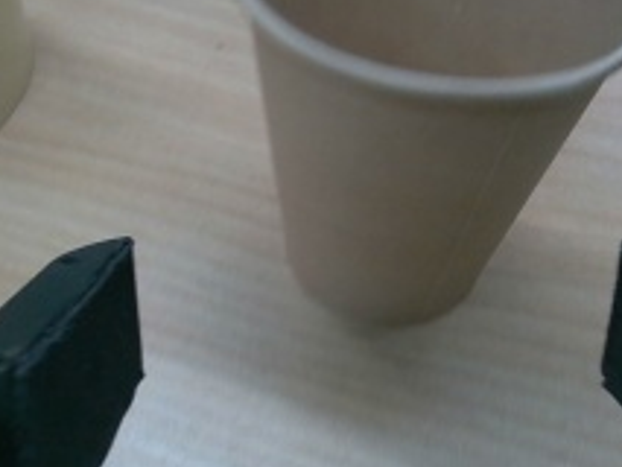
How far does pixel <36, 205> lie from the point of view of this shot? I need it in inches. 7.1in
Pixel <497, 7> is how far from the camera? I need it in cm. 14.5cm
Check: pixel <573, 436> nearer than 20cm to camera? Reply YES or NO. YES
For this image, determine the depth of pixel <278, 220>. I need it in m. 0.178m
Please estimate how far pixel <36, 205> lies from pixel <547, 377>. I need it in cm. 14.3cm
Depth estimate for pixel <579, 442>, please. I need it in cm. 14.2cm
